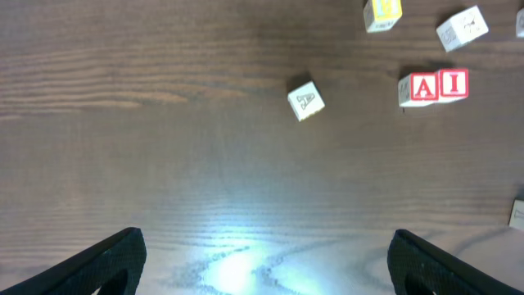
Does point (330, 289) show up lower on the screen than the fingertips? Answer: yes
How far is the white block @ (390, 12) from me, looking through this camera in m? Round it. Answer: ~0.28 m
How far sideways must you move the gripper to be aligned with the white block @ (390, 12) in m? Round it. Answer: right: 0.14 m
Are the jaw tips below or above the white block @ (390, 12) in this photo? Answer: below
